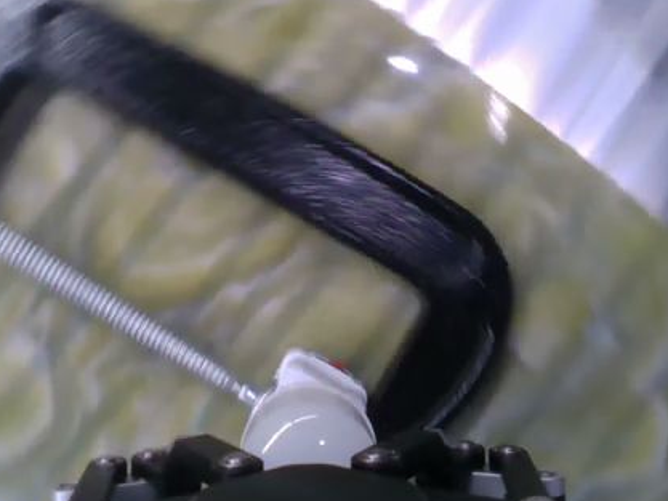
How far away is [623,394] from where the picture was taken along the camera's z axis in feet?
1.161

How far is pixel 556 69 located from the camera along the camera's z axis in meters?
0.355

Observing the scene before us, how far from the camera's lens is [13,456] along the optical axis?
34.3cm

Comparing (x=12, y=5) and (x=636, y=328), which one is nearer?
(x=12, y=5)

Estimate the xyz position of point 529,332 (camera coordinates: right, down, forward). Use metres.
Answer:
(0.094, 0.039, 0.352)

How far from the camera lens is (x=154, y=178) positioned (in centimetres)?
34.6

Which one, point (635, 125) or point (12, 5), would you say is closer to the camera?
point (12, 5)

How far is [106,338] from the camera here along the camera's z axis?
34.5 cm

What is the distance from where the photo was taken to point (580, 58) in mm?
356

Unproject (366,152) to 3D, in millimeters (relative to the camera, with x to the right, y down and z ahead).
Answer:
(15, -46, 338)

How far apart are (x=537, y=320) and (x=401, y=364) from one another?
0.071 metres

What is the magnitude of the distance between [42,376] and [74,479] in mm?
51

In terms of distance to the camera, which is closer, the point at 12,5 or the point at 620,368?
the point at 12,5

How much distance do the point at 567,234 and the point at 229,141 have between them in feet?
0.552

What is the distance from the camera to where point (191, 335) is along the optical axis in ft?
1.138

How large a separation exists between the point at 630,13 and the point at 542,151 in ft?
0.265

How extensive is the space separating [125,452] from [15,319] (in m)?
0.082

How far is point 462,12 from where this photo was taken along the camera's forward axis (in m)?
0.353

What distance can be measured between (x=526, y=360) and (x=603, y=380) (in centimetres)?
3.8

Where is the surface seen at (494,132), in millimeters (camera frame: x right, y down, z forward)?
(78, -58, 352)

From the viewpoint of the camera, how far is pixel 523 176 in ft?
1.157
